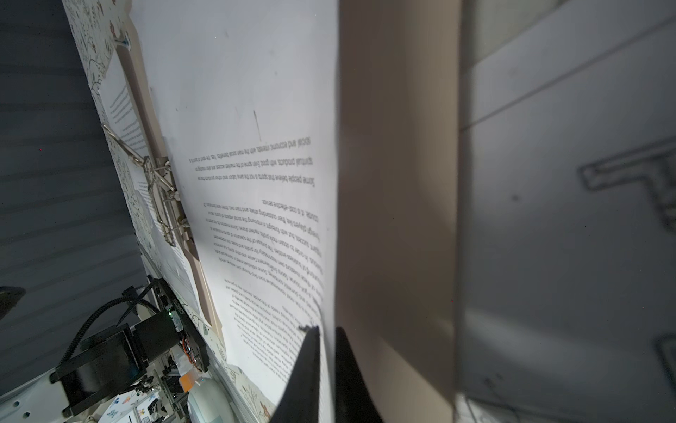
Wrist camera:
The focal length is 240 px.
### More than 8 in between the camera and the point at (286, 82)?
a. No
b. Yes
a

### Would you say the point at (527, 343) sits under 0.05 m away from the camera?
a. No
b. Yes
a

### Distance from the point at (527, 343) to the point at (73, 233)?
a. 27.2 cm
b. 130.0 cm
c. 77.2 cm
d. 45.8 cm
c

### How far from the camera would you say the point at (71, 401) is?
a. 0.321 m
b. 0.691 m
a

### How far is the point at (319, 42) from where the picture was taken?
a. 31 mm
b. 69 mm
b

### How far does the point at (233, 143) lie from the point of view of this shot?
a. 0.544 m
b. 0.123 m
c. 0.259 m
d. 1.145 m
b

